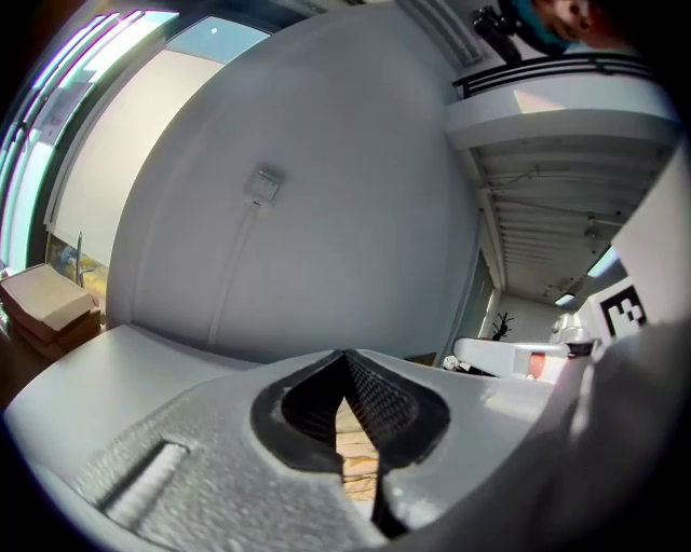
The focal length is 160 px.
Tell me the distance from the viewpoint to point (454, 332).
Roughly 1504 millimetres from the viewpoint.
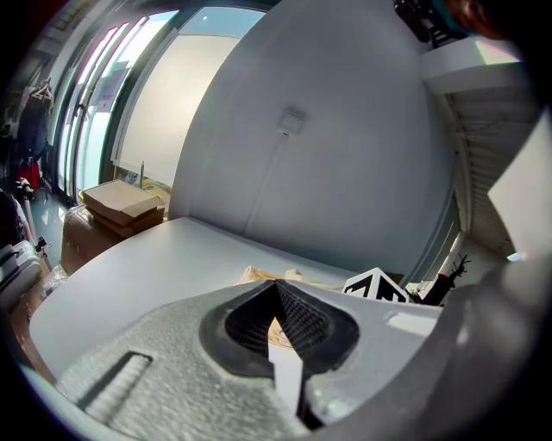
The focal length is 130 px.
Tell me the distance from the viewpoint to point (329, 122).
Roughly 475 millimetres from the viewpoint.
